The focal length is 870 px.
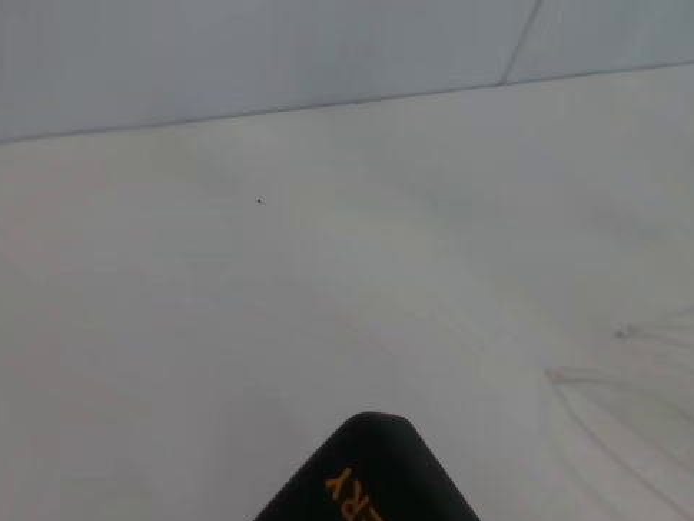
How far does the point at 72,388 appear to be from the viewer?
0.296 metres

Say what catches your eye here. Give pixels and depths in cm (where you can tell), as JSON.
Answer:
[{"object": "pale panelled wall", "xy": [236, 9], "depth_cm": 42.2}, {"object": "white worktop", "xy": [165, 311], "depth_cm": 34.0}, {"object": "clear glasses", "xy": [693, 410]}]

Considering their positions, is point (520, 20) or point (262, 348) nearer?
point (262, 348)

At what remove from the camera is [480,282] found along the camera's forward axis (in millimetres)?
421

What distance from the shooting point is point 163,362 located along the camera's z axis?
31.8 centimetres

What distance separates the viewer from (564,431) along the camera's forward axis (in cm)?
35.7

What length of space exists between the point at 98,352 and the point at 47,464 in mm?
51

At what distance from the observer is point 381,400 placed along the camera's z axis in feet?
1.108

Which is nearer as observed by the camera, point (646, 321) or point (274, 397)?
point (274, 397)

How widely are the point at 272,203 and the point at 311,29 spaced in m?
0.106

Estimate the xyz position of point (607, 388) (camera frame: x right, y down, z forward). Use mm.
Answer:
(114, 56, 387)

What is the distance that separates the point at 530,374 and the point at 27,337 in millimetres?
206

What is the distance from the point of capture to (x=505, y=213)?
1.581ft

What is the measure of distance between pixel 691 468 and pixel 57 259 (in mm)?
269

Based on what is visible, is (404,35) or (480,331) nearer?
(480,331)

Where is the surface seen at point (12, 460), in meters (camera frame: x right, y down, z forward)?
(-0.103, 0.062, 0.269)

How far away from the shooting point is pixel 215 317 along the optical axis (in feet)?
1.133

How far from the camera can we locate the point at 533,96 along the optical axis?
0.625 meters
